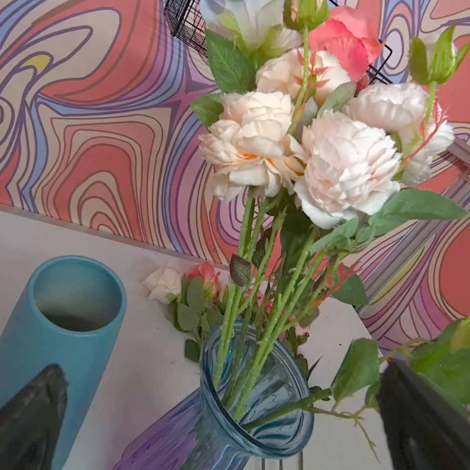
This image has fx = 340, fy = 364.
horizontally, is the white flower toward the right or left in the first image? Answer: Right
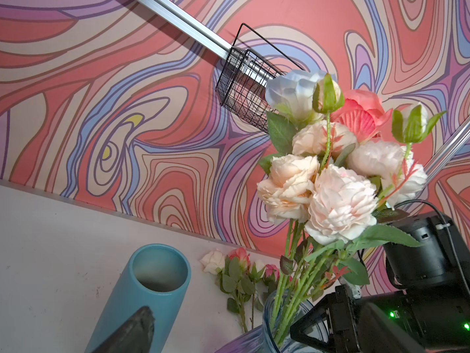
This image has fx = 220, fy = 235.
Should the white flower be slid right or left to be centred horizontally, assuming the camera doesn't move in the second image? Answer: Left
